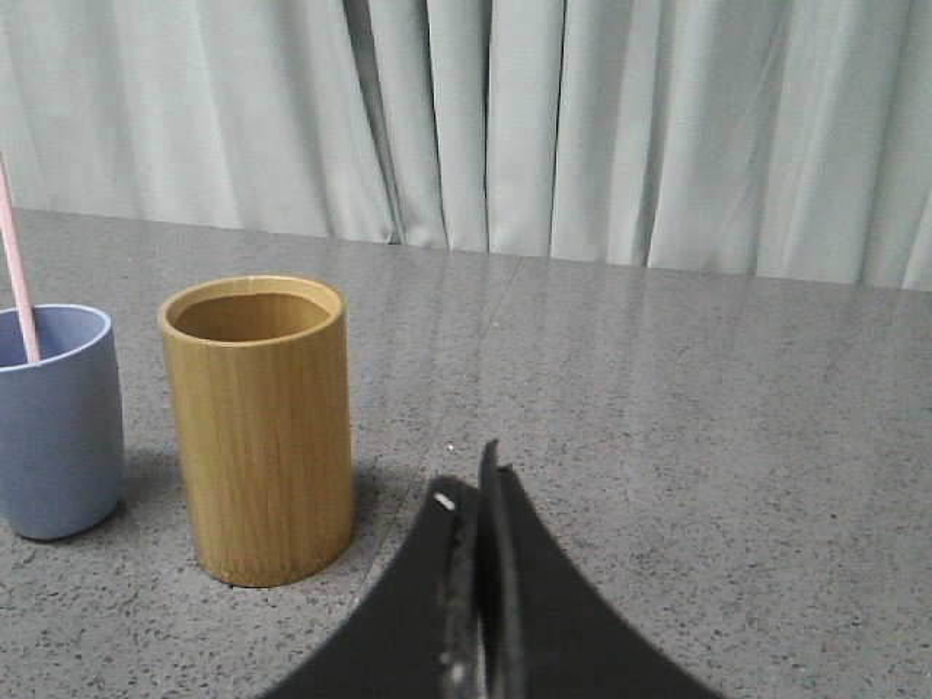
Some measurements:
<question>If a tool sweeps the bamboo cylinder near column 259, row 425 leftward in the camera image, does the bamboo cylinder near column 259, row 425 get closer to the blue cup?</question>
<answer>yes</answer>
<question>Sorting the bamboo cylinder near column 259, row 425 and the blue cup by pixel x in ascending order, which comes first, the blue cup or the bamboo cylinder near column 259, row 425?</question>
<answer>the blue cup</answer>
